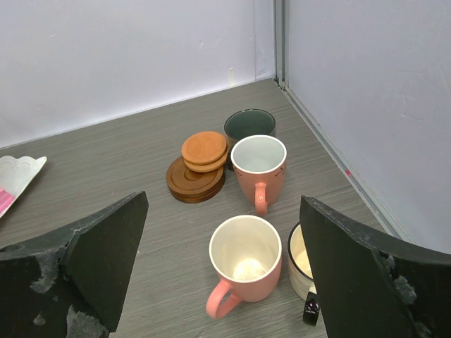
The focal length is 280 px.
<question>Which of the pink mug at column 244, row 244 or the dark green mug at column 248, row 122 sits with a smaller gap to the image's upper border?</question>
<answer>the dark green mug</answer>
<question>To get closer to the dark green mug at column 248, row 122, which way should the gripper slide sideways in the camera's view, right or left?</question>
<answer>right</answer>
